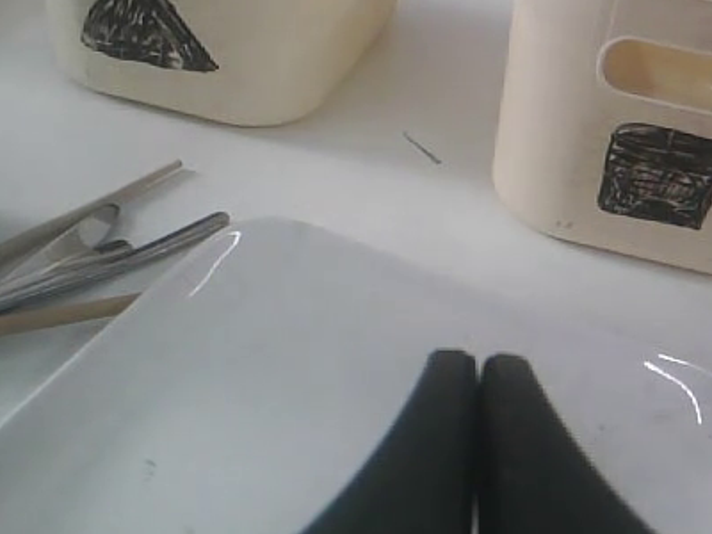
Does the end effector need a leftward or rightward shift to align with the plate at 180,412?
left

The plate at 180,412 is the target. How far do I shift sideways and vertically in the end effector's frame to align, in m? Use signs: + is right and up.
-0.111, -0.129

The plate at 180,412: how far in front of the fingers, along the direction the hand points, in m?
0.185

